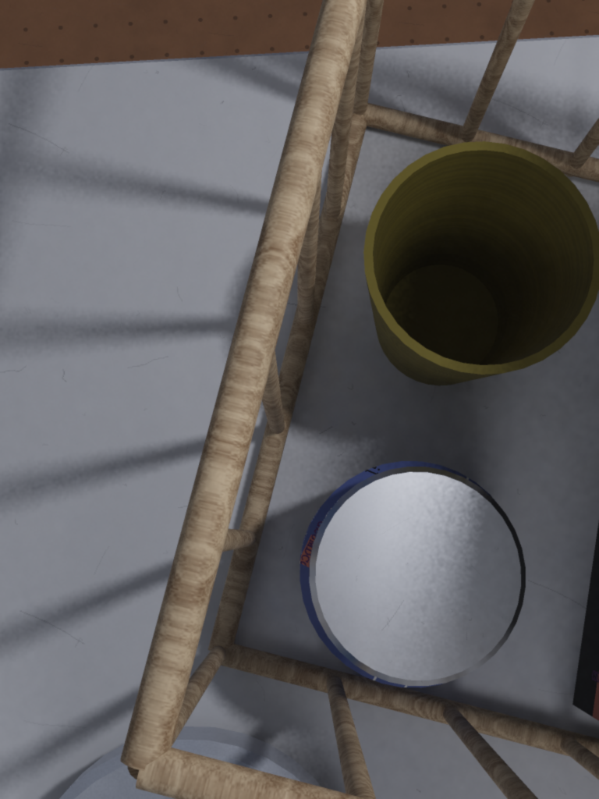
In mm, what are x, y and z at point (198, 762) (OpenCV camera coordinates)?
(-21, 74, 212)

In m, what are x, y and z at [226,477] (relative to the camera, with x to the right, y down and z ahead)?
(-0.015, 0.016, 0.218)

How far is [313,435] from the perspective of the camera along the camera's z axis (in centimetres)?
43.7

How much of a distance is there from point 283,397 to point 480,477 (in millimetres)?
89

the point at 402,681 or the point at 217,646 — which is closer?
the point at 402,681

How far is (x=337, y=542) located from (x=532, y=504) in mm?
128

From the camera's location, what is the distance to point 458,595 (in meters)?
0.335

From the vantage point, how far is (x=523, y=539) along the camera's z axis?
43.1cm

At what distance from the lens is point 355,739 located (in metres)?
0.287

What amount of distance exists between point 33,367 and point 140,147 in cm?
10.7

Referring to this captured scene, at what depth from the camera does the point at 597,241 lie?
1.110 ft

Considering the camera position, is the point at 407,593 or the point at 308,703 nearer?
the point at 407,593

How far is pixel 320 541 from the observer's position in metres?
0.338

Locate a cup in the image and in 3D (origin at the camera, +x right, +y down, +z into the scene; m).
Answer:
[479, 263], at (0.074, -0.056, 0.429)

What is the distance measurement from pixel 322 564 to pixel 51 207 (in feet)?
0.695

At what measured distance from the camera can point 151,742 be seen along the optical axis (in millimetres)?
210

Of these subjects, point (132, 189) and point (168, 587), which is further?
point (132, 189)

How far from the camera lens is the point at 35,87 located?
457mm
